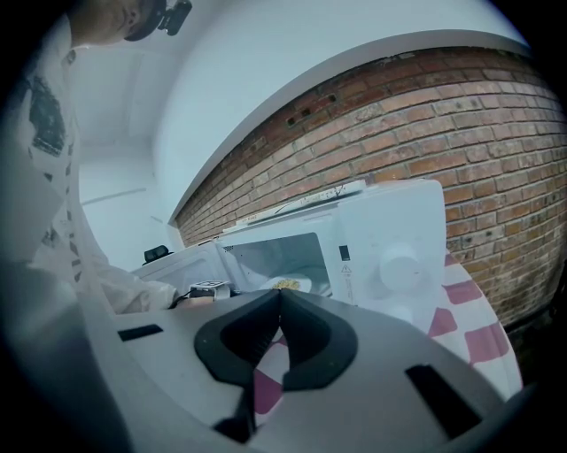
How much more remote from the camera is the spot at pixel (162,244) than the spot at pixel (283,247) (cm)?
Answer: 122.6 cm.
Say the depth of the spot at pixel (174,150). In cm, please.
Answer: 97.7 cm.
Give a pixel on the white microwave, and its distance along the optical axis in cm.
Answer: (390,248), 10.4 cm
